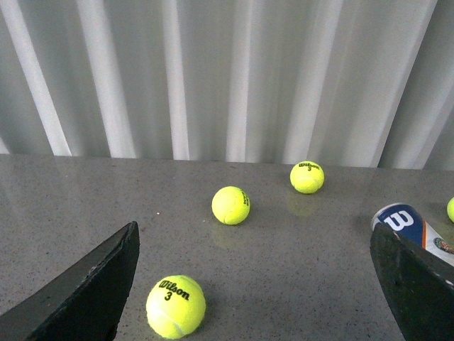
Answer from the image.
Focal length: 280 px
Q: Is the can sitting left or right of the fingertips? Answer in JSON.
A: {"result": "right"}
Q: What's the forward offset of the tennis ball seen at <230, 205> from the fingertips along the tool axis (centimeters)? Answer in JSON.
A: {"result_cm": 30.8}
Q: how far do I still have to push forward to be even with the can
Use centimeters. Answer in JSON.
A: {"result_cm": 24.2}
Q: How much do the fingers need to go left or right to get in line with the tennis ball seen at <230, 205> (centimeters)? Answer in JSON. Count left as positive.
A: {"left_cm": 0.1}
